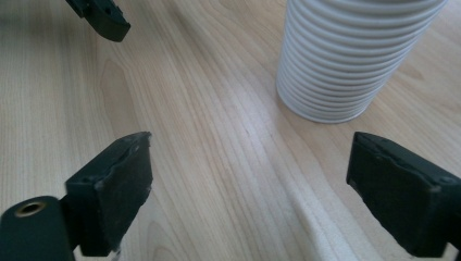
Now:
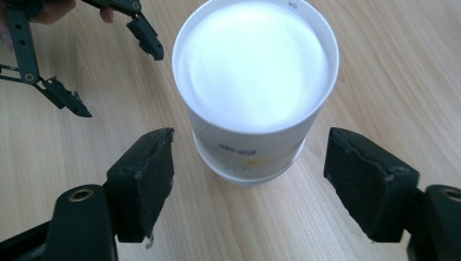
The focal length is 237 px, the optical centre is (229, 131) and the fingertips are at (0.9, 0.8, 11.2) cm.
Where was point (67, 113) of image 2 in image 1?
[76, 69]
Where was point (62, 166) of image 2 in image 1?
[63, 125]
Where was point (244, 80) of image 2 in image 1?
out of view
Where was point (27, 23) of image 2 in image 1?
out of view
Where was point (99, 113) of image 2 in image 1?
[118, 64]
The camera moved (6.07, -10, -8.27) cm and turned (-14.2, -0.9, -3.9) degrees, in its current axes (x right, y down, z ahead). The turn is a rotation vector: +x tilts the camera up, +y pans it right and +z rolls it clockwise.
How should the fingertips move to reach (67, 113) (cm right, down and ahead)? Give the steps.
In image 1: (76, 69)
Lens distortion: small
Corrected for the turn = (76, 69) rotated by (14.2, 0.9, 3.9) degrees = (72, -10)
Parallax in y = -10 − 113 = -123 px
Pixels from centre = -10 − 131 = -141 px
Depth = (focal length × move down − pixels from centre × move ahead) ÷ parallax = (237 × (-10) − (-141) × (-8.27)) ÷ (-123) = (-2370 − 1166.07) ÷ (-123) = -3536.07 ÷ (-123) = 28.7 cm
Right of the camera ≈ -19.8 cm
Down from the camera ≈ -2.2 cm
From the fingertips = (right, down, depth) − fingertips = (-19.8, -2.2, 28.7) − (0.9, 0.8, 11.2) = (-20.7, -3.0, 17.5) cm
Between the fingers? no
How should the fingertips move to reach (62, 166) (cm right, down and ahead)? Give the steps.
In image 1: (63, 125)
Lens distortion: small
Corrected for the turn = (63, 125) rotated by (14.2, 0.9, 3.9) degrees = (64, 53)
Parallax in y = 53 − 166 = -113 px
Pixels from centre = 53 − 131 = -78 px
Depth = (focal length × move down − pixels from centre × move ahead) ÷ parallax = (237 × (-10) − (-78) × (-8.27)) ÷ (-113) = (-2370 − 645.06) ÷ (-113) = -3015.06 ÷ (-113) = 26.7 cm
Right of the camera ≈ -19.0 cm
Down from the camera ≈ 4.1 cm
From the fingertips = (right, down, depth) − fingertips = (-19.0, 4.1, 26.7) − (0.9, 0.8, 11.2) = (-19.9, 3.3, 15.5) cm
Between the fingers? no
